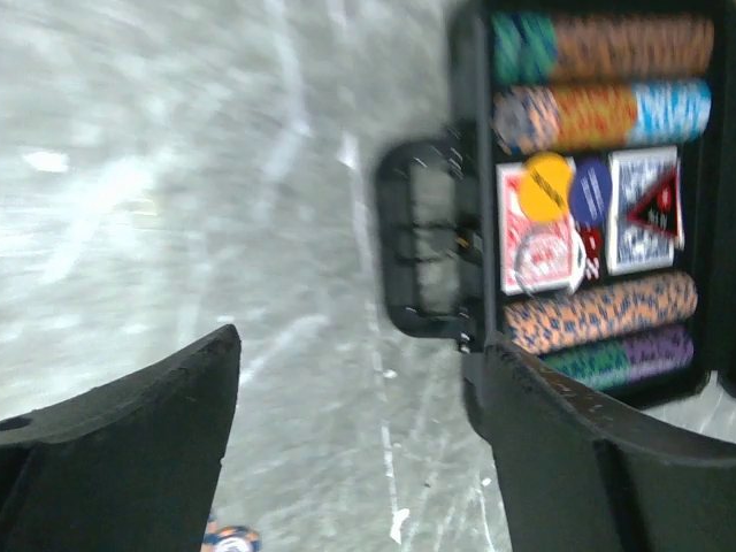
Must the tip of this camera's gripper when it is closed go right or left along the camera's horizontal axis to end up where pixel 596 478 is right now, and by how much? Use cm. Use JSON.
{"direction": "right", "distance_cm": 3.4}

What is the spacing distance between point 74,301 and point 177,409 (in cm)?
24.5

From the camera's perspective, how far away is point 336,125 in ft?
1.084

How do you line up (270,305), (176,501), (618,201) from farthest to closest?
(618,201) > (270,305) > (176,501)

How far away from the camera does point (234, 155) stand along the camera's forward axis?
31.5cm

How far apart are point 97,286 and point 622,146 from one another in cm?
38.0

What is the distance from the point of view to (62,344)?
12.05 inches

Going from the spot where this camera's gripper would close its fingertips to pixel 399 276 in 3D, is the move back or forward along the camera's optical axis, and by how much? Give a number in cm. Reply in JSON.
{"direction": "forward", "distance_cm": 19.4}

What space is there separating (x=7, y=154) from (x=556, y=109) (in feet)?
1.085

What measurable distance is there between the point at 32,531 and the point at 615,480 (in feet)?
0.245

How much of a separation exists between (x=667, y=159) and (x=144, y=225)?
388mm

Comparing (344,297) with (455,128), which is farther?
(344,297)

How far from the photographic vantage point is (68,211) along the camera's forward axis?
293mm

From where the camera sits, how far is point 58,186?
0.950 feet

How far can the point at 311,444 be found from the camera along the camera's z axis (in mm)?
368

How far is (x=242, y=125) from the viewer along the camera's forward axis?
12.32 inches

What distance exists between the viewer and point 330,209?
0.340 meters

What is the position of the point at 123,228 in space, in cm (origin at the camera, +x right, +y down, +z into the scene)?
(-14.8, -2.9, 30.4)

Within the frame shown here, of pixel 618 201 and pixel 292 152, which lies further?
pixel 618 201

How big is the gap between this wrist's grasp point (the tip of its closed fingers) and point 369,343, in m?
0.220

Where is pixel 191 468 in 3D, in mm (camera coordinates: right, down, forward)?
(-39, 43, 110)

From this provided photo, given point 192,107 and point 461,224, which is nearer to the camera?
point 192,107

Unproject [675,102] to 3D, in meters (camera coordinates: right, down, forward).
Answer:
(0.223, -0.126, 0.352)

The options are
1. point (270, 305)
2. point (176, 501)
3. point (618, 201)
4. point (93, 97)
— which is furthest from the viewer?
point (618, 201)

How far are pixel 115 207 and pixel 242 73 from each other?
0.112 metres

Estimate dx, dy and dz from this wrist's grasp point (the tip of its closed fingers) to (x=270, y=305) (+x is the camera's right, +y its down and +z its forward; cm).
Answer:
(-6.4, 0.2, 19.1)

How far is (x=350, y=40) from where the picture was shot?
323 millimetres
